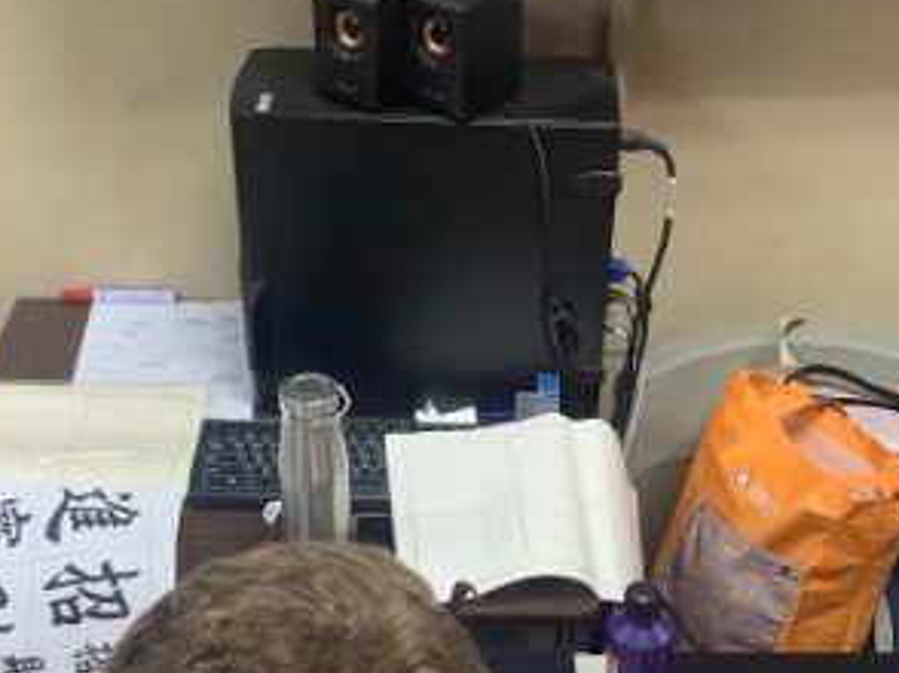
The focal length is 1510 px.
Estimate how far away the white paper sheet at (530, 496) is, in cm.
152.3
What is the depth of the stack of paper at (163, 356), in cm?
187.8
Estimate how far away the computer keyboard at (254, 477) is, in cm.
162.9
